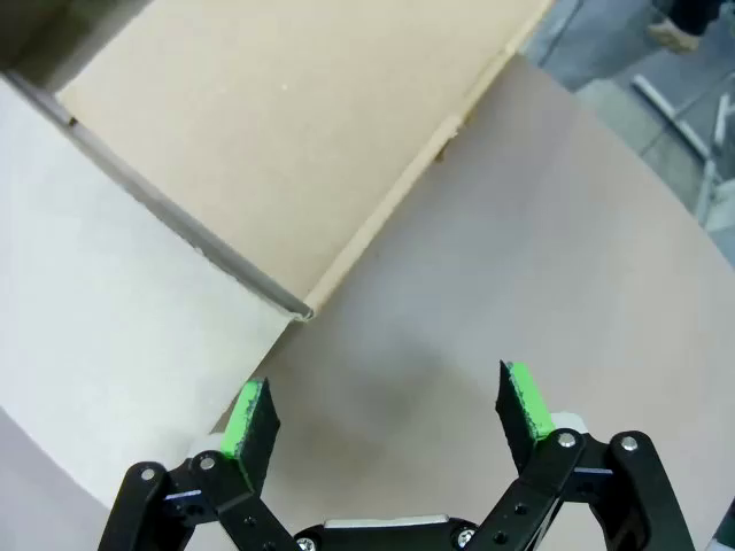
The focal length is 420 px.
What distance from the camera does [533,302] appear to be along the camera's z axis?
0.267 meters

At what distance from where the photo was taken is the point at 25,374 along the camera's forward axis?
0.419ft

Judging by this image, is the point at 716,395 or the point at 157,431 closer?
the point at 157,431

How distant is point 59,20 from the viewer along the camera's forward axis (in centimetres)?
23.4

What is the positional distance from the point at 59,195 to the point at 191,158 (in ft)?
0.203

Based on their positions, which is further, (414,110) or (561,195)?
(561,195)

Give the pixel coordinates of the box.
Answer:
[264, 127]

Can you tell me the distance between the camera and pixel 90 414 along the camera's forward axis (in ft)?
0.428

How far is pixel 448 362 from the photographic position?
25.6cm

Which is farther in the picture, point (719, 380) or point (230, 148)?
point (719, 380)

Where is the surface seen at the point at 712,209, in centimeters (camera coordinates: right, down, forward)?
(136.4, -29.7, 124.1)

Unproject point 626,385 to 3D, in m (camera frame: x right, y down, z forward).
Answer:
(0.195, 0.076, 0.270)

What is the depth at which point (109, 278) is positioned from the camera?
137 mm

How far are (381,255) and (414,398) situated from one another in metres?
0.091

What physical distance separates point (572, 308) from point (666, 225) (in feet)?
0.427

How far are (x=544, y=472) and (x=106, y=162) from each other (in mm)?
184

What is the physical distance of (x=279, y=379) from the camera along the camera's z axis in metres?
0.243

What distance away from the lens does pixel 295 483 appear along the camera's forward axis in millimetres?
237
